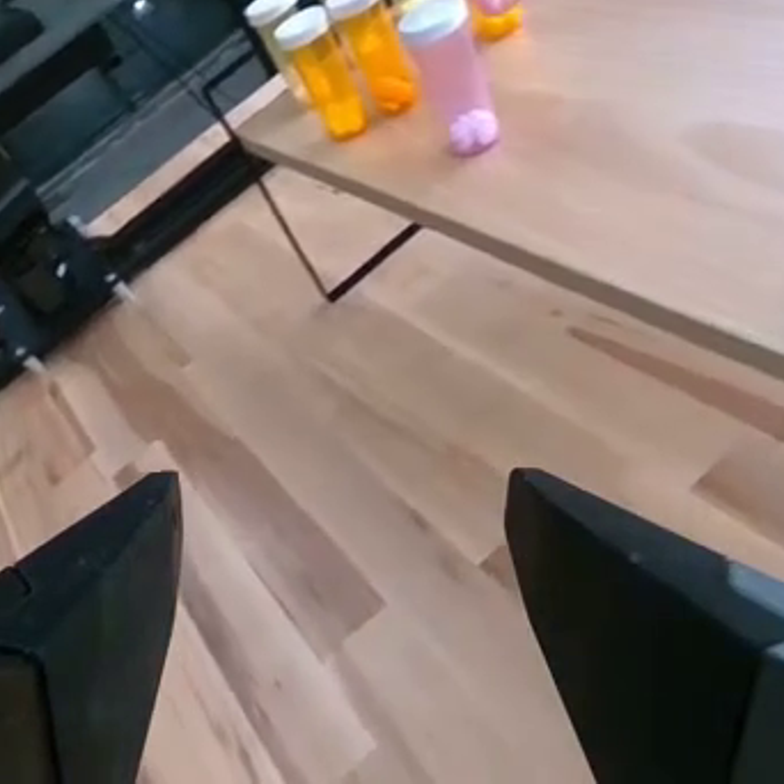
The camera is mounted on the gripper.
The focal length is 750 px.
Question: Horizontally in the frame, is the pink bottle near 436,35 to the right or left of the hand?
Answer: right

Question: In this image, would the yellow medicine bottle near 303,35 be right or left of the pink bottle near 436,35?
Answer: left

Question: moving the gripper 60cm forward: do the fingertips end up short of the yellow medicine bottle near 303,35? Yes or no?
Answer: no

